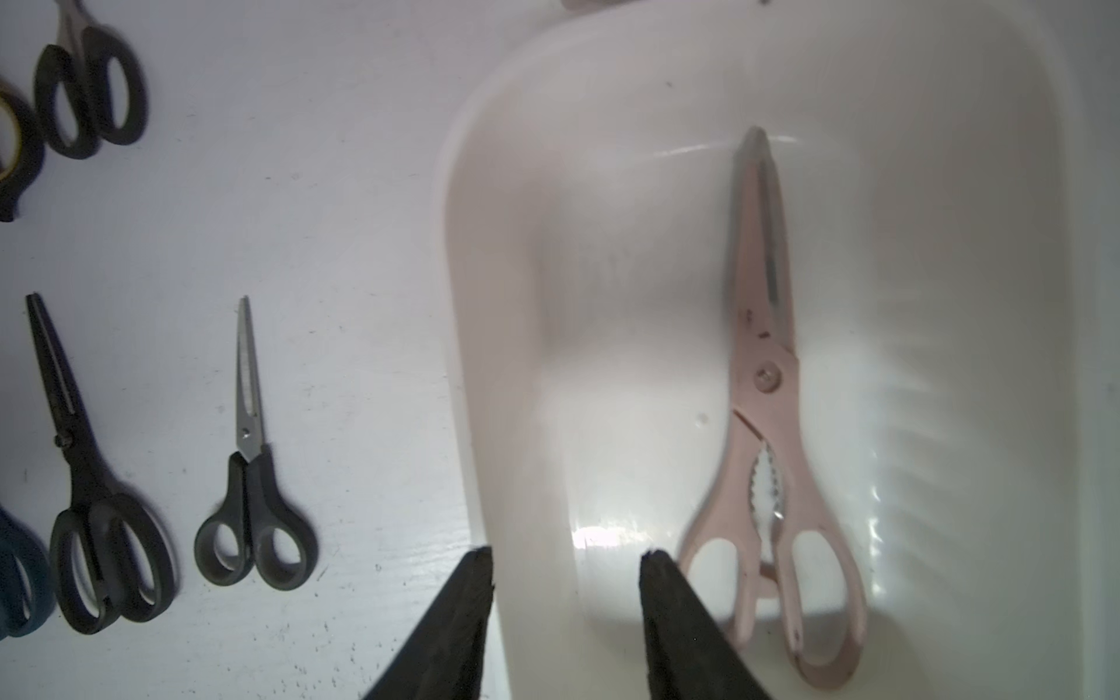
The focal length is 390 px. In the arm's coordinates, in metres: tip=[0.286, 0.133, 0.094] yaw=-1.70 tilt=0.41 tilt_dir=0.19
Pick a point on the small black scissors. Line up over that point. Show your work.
Small black scissors: pixel (91, 49)
Spot straight below the gripper: (585, 453)
Gap right in the picture ≈ -0.242 m
Gap up in the picture ≈ 0.177 m
Picture right, in the arm's axes = (cos(yaw), sin(yaw)) = (cos(-1.70), sin(-1.70)) = (-0.129, -0.992)
Picture up, in the arm's axes = (-sin(yaw), cos(yaw)) = (0.992, -0.129)
Move = gap right × picture right + gap up × picture up = -0.242 × (-0.129, -0.992) + 0.177 × (0.992, -0.129) = (0.207, 0.217) m
Goal = tip + move = (0.286, 0.133) + (0.207, 0.217) = (0.493, 0.350) m
Distance to move = √(0.207² + 0.217²) = 0.300 m
Already lined up (within 0.02 m)? 0.300 ≥ 0.02, so no
